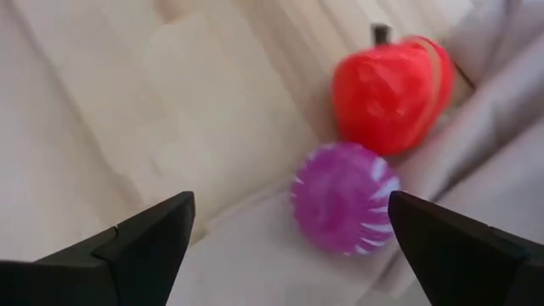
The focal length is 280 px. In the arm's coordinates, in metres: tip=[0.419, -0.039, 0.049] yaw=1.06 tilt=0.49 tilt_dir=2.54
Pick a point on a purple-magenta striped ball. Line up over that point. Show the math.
Purple-magenta striped ball: at (345, 197)
Going straight down, the gripper lands at: (287, 199)
Offset right in the picture ≈ 0.024 m
Offset up in the picture ≈ 0.001 m
Picture right, in the arm's axes = (cos(yaw), sin(yaw)) = (cos(1.06), sin(1.06)) = (0.489, 0.872)
Picture up, in the arm's axes = (-sin(yaw), cos(yaw)) = (-0.872, 0.489)
Move = offset right · picture right + offset up · picture up = 0.024 · (0.489, 0.872) + 0.001 · (-0.872, 0.489) = (0.011, 0.021) m
Goal = tip + move = (0.419, -0.039) + (0.011, 0.021) = (0.430, -0.018) m
Length of the move = √(0.011² + 0.021²) = 0.024 m
Lined up to begin with (within 0.02 m)? 0.024 ≥ 0.02, so no
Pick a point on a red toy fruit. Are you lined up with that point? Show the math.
Red toy fruit: at (391, 82)
Going straight down, the gripper lands at: (287, 199)
Offset right in the picture ≈ 0.047 m
Offset up in the picture ≈ 0.054 m
Picture right, in the arm's axes = (cos(yaw), sin(yaw)) = (cos(1.06), sin(1.06)) = (0.489, 0.872)
Picture up, in the arm's axes = (-sin(yaw), cos(yaw)) = (-0.872, 0.489)
Move = offset right · picture right + offset up · picture up = 0.047 · (0.489, 0.872) + 0.054 · (-0.872, 0.489) = (-0.024, 0.067) m
Goal = tip + move = (0.419, -0.039) + (-0.024, 0.067) = (0.395, 0.028) m
Length of the move = √((-0.024)² + 0.067²) = 0.071 m
Lined up (within 0.02 m)? 0.071 ≥ 0.02, so no
